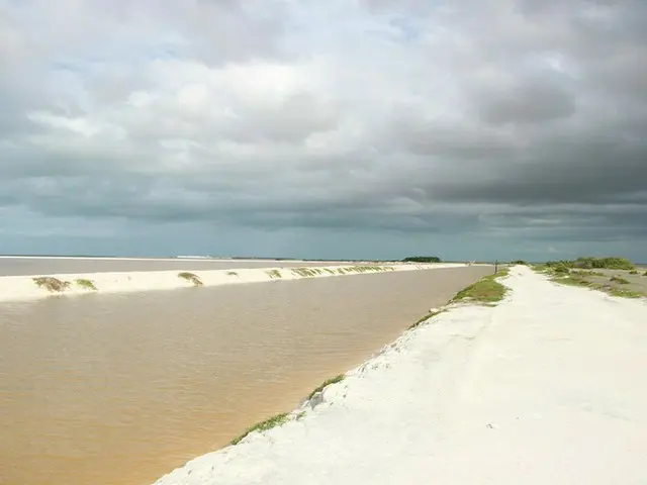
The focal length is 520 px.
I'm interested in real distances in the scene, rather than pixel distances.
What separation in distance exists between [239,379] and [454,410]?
6.57m

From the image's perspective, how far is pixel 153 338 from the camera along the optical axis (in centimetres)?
2070

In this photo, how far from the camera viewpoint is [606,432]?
874cm

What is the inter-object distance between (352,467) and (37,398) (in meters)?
8.57

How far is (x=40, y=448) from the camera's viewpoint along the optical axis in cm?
916

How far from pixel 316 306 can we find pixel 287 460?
95.4ft

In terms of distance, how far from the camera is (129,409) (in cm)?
1139

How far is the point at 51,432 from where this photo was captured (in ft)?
32.4

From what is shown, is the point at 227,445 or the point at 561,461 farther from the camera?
the point at 227,445

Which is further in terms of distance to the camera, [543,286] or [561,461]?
[543,286]

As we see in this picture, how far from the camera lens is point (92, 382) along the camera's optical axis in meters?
13.6

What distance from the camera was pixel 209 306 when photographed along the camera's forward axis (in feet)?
112

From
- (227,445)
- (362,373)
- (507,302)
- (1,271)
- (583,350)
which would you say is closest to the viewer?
(227,445)

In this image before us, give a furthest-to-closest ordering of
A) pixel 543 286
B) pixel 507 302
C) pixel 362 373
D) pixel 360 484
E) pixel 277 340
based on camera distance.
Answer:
pixel 543 286 > pixel 507 302 > pixel 277 340 > pixel 362 373 > pixel 360 484

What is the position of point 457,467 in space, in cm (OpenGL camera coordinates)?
(185, -310, -720)

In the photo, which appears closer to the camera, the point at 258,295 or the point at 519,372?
the point at 519,372

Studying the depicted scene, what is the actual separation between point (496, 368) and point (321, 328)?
12177 millimetres

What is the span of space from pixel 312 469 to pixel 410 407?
3.63 meters

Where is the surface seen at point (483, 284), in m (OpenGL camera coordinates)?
(16.75, -4.38, -54.50)

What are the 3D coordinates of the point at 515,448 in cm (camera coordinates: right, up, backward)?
(293, -314, -797)

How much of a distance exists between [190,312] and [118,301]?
28.1 ft

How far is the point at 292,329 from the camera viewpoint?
2464cm

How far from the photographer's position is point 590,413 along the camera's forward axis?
9.85 meters
